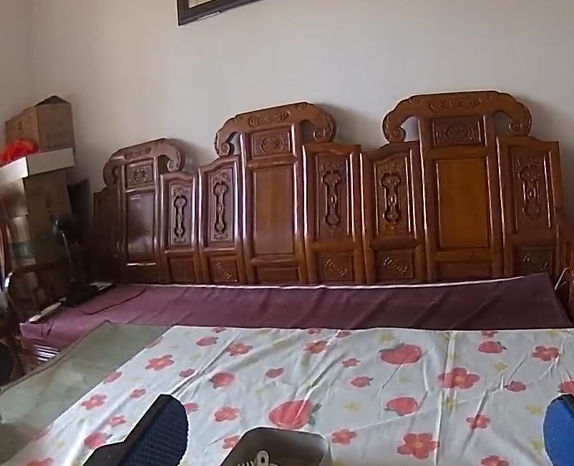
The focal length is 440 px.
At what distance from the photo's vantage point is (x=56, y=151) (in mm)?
2033

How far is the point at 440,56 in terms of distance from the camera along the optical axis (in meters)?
1.42

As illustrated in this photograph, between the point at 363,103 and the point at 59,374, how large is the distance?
1320 millimetres

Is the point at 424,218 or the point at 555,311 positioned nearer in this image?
the point at 555,311

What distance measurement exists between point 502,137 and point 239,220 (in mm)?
1043

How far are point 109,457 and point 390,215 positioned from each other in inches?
58.41

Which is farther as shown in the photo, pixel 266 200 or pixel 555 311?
pixel 266 200

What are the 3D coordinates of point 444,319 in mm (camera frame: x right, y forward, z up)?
(420, 1119, -232)

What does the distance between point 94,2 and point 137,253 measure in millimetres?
1390

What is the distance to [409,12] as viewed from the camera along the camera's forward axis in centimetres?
142.7

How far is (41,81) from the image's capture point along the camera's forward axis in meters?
2.28

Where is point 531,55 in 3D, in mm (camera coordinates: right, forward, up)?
(814, 1280, 648)

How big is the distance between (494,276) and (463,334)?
0.65 meters

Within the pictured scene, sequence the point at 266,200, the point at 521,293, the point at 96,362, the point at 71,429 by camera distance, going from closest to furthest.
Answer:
the point at 71,429 → the point at 96,362 → the point at 521,293 → the point at 266,200

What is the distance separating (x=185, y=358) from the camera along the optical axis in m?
0.91

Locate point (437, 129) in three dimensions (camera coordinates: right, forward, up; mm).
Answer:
(507, 1435, 365)

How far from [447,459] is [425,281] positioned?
1.02 meters

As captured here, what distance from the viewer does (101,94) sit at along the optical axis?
6.837 ft

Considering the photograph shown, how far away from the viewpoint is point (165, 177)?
194.1 cm

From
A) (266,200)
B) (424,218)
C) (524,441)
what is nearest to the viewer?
(524,441)

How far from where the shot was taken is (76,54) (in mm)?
2119

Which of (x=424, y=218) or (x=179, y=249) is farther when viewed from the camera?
(x=179, y=249)

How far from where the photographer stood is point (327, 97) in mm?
1621
